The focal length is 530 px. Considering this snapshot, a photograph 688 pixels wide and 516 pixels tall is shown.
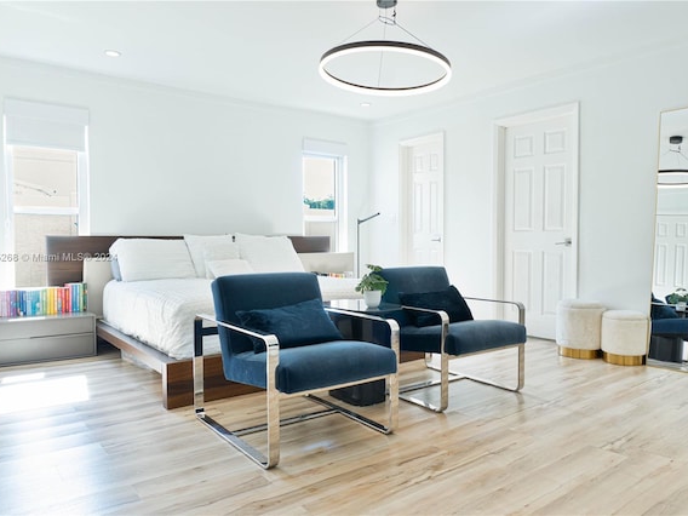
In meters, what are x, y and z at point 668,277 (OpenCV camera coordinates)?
(2.59, 0.16, 4.18)

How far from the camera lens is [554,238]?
5140 millimetres

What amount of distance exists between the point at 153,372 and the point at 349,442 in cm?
191

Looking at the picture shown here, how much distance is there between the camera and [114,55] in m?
4.43

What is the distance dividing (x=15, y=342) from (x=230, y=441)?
259 cm

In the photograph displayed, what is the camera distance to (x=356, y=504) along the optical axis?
2.02 metres

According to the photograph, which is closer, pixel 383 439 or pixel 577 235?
pixel 383 439

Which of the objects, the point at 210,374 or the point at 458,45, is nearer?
the point at 210,374

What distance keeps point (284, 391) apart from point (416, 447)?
74 centimetres

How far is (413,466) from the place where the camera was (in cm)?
234

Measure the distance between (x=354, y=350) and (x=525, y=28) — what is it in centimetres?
281

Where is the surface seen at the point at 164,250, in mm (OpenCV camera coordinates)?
(-1638, -72, 4816)

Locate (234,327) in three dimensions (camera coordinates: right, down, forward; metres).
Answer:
(-0.54, 0.34, 2.59)

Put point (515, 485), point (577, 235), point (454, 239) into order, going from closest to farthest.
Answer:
1. point (515, 485)
2. point (577, 235)
3. point (454, 239)

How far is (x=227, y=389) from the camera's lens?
3.28 m

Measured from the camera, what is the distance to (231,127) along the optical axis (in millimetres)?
5831

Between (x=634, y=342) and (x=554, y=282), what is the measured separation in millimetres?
1094

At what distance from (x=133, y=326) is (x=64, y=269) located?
1.39m

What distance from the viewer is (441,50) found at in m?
4.29

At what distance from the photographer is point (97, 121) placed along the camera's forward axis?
5004 mm

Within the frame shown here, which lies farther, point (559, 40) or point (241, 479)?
point (559, 40)

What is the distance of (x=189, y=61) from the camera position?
457cm

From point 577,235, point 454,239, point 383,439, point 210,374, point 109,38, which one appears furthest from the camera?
point 454,239
